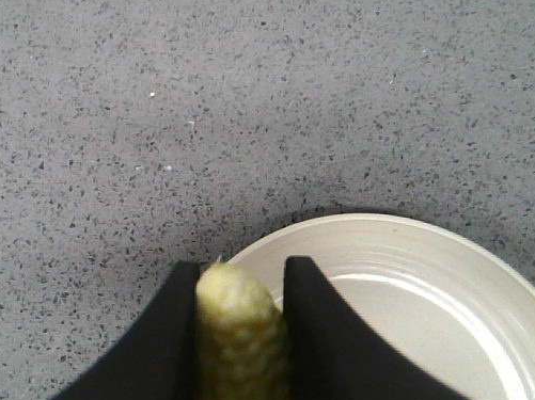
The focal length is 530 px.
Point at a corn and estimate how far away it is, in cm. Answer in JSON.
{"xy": [244, 392], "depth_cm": 9.5}
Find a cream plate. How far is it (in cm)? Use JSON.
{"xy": [442, 299], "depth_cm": 25.4}
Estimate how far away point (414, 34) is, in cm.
30.2
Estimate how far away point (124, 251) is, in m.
0.271
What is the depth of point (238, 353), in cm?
9.3
